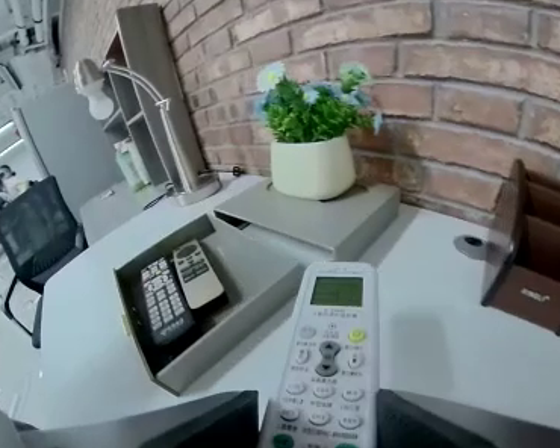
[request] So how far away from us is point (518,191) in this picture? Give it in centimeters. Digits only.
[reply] 16.0
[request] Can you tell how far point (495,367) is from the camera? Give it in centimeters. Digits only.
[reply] 11.9
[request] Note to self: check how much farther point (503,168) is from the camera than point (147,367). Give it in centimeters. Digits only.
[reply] 7.8
